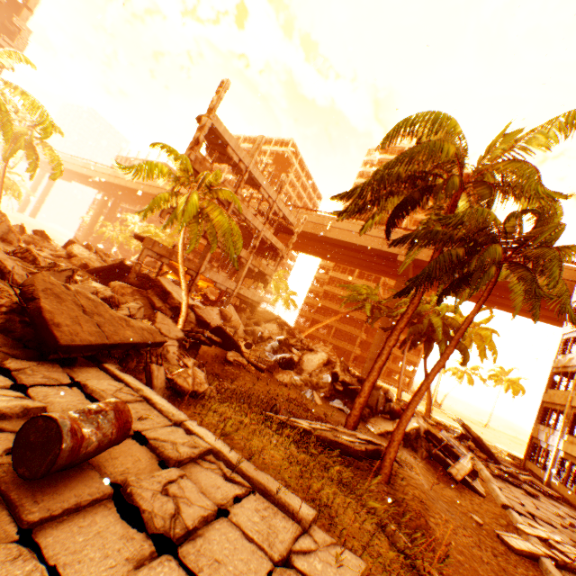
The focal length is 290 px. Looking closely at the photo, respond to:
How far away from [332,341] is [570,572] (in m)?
45.2

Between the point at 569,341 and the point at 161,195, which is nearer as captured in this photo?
the point at 161,195

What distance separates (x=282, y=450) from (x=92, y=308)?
17.7 feet

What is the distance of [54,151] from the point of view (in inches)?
949

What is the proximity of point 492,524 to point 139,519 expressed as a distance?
37.1 ft

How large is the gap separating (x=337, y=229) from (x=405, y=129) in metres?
30.5

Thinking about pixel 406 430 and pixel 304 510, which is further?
pixel 406 430

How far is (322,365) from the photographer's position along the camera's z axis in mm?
18047

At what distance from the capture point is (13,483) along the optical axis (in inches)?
103

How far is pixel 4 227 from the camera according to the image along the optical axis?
36.9ft

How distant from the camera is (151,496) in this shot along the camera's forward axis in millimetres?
3057

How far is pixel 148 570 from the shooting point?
2385 mm

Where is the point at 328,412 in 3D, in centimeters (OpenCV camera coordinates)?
(183, 558, 1288)

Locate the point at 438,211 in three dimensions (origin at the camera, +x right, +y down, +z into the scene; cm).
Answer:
(628, -317, 1200)

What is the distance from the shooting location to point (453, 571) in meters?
5.77

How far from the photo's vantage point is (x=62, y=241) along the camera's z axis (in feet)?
242

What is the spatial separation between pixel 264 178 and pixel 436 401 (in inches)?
2008

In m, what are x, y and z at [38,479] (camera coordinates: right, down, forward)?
(-2.38, 1.82, 2.75)

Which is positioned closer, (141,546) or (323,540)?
(141,546)

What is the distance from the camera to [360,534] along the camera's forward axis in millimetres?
4309

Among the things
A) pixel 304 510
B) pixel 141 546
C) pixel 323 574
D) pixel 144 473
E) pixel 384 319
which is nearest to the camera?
pixel 141 546

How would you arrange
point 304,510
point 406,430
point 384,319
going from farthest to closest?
point 384,319, point 406,430, point 304,510

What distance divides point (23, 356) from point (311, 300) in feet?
191
